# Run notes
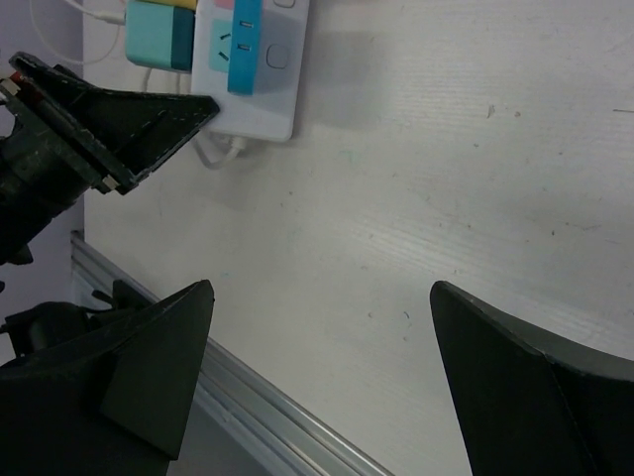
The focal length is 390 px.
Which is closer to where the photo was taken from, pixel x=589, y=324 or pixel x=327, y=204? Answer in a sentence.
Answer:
It looks like pixel x=589, y=324 is nearer.
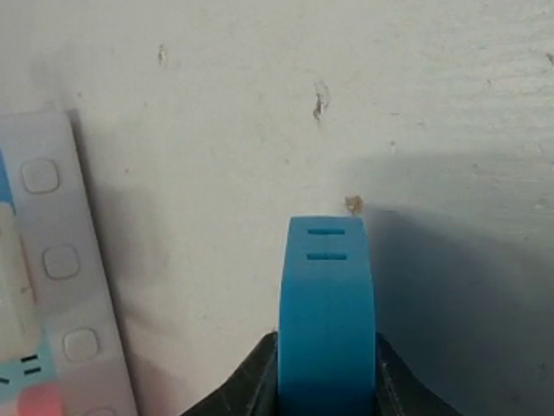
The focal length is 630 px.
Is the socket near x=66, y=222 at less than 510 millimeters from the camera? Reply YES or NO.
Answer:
YES
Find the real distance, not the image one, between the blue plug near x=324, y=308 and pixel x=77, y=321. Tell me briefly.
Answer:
Best guess: 232 millimeters.
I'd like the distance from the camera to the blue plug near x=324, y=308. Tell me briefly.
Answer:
About 109 millimeters.
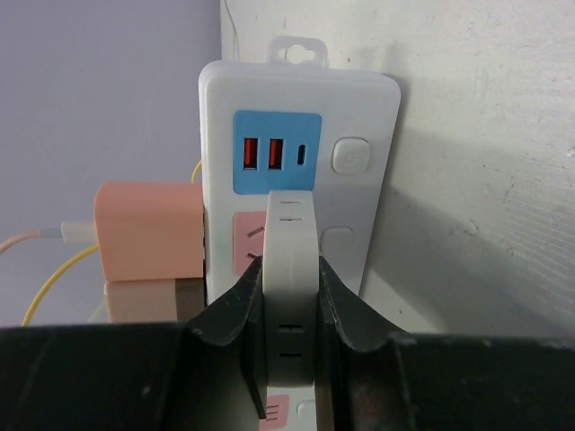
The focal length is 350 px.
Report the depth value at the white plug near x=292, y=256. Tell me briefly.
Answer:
112 millimeters.
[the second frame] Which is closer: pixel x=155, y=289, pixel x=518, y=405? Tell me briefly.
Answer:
Looks like pixel x=518, y=405.
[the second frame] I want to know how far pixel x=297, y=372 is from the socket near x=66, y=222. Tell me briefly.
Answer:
Best guess: 234 millimeters.
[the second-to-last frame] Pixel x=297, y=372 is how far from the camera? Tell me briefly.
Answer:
105 millimeters.
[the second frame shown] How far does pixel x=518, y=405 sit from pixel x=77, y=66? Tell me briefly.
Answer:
Estimated: 258 millimeters.
